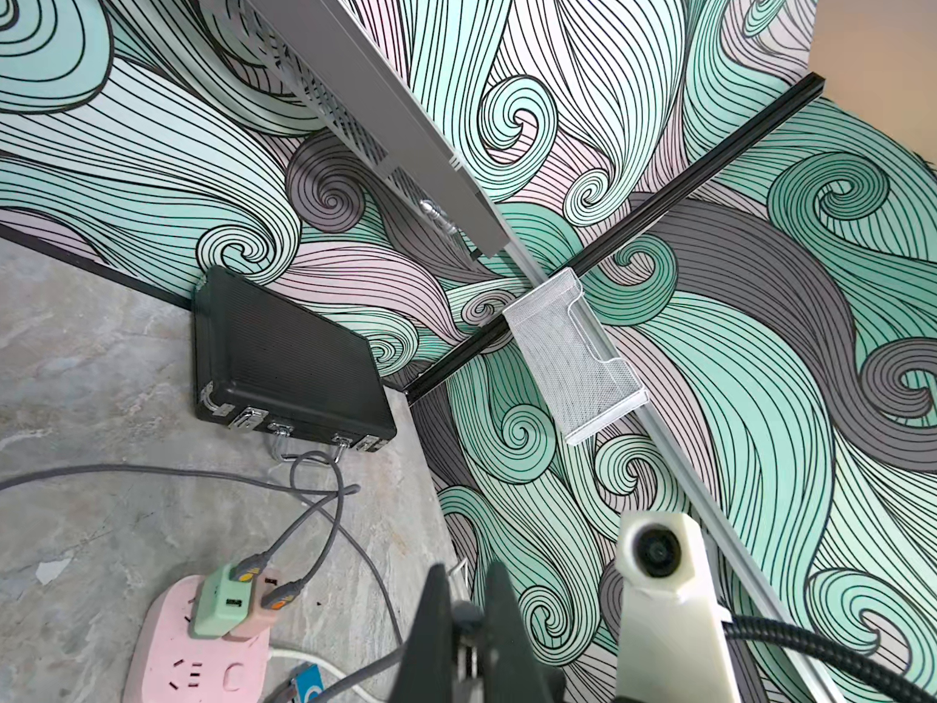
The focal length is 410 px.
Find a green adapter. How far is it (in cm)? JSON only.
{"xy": [226, 595], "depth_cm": 32.7}
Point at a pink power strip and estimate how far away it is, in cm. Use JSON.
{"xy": [185, 668], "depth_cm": 31.6}
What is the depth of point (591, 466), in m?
0.73
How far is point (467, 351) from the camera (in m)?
0.92
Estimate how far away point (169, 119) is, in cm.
43.4
